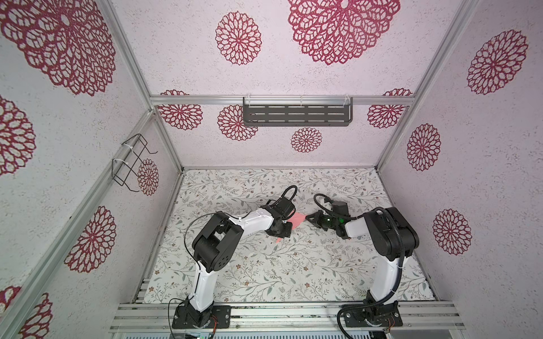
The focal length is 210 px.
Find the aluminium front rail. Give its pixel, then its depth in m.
(138, 317), 0.766 m
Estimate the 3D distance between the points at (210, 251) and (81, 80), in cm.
63.8
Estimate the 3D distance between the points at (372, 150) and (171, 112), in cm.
108.2
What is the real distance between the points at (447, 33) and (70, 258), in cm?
143.8
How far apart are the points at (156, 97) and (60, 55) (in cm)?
38.7
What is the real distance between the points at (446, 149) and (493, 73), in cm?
26.7
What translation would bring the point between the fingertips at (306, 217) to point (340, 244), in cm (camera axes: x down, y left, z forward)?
10.8, -14.0, -8.0
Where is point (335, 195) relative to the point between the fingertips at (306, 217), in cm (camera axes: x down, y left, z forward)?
-10.2, -16.9, 9.4
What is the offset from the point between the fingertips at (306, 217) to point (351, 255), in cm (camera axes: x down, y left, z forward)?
14.7, -17.2, -11.6
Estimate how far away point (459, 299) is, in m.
0.76
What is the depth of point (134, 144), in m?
0.81
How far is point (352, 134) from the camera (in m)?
1.12
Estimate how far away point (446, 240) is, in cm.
81.7
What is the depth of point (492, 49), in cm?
64.2
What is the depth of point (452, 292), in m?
0.79
